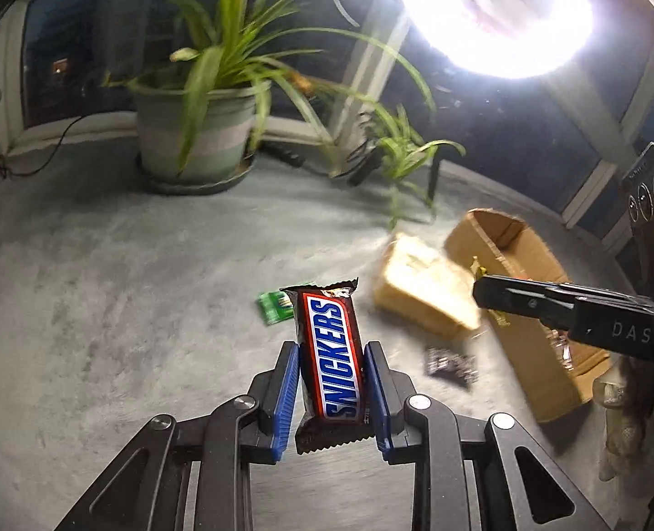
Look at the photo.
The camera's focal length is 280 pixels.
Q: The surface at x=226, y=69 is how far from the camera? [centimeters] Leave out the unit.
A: 20.9
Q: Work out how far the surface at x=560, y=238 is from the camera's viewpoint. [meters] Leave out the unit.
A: 0.613
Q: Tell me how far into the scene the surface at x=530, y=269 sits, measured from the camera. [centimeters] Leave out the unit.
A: 35.1
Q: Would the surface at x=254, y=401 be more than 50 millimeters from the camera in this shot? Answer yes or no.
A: yes
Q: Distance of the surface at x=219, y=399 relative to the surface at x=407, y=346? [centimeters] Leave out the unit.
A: 15.1
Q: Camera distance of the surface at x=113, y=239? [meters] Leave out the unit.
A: 0.199
